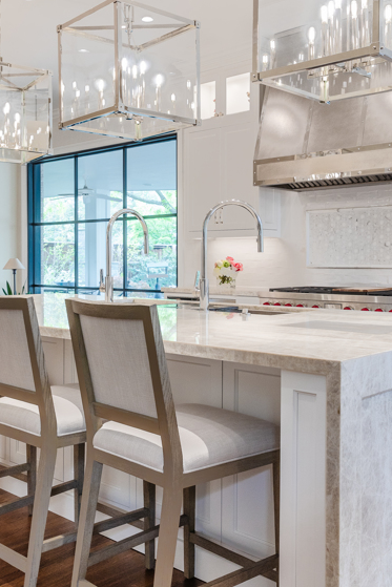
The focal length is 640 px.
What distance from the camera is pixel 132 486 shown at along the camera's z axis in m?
2.49

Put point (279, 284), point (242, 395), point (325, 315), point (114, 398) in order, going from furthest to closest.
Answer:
point (279, 284), point (325, 315), point (242, 395), point (114, 398)

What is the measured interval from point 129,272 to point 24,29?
9.84ft

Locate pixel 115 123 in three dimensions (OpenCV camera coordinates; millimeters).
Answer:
(-397, -835, 3164)

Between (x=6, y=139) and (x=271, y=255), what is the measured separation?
283 centimetres

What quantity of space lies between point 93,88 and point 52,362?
1.21 m

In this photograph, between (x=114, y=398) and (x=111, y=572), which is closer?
(x=114, y=398)

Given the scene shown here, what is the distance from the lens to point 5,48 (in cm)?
571

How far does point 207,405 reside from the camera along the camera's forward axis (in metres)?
2.10

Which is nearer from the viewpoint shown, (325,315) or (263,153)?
(325,315)

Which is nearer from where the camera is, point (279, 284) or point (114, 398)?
point (114, 398)

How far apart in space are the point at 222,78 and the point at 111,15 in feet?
11.5

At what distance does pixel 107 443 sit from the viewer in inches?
71.3

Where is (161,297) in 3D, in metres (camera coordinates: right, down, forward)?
(-0.38, 0.05, 6.95)

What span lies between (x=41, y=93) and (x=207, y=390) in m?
2.28

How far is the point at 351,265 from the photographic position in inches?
204

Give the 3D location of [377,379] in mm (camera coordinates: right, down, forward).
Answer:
(443, 210, 1560)

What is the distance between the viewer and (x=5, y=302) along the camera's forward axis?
79.7 inches

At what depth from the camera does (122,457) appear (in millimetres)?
1765

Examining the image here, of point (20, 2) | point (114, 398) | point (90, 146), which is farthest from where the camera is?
point (90, 146)

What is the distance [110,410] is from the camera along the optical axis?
1.79m

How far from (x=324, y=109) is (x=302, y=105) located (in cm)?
22

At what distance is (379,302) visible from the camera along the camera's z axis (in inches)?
169
